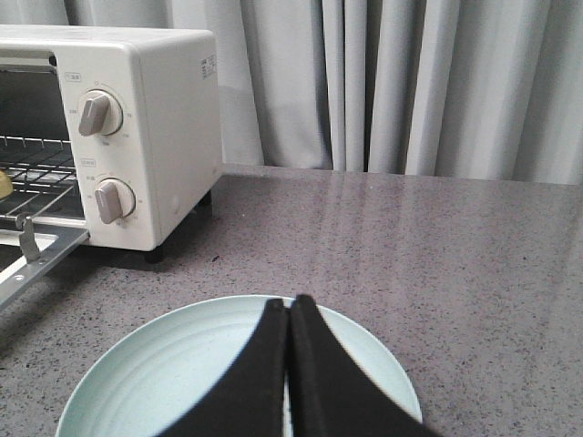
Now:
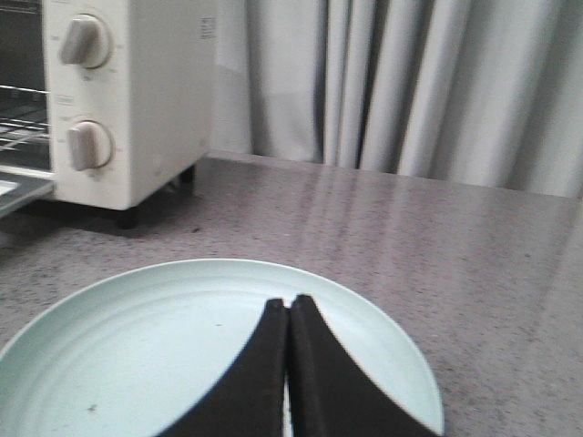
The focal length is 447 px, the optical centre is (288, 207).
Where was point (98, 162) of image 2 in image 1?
[123, 213]
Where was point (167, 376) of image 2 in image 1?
hidden
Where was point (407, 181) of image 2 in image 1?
[413, 182]
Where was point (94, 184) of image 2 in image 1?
[122, 230]
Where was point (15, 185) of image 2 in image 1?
[56, 237]
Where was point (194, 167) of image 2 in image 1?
[210, 191]
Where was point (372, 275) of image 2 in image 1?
[375, 293]
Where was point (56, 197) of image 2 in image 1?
[91, 243]
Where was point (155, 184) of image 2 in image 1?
[175, 221]
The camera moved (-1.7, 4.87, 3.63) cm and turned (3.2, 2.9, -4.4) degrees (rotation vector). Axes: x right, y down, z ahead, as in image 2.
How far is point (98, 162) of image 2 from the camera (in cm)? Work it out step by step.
Match in image 1: (123, 213)
Lens distortion: small
Without the rotation = (123, 213) rotated by (-3.2, -2.9, 4.4) degrees = (96, 225)
Shift in y = 225 − 162 = 63 px
Pixels from centre = 225 − 207 = 18 px
Depth = (focal length × move down − pixels from centre × move ahead) / shift = (447 × 4.87 − 18 × 3.63) / 63 = (2176.89 − 65.34) / 63 = 2111.55 / 63 = 33.5 cm
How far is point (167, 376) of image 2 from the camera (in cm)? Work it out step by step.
Match in image 1: hidden, so can't triangulate
Estimated depth ≈ 22.7 cm
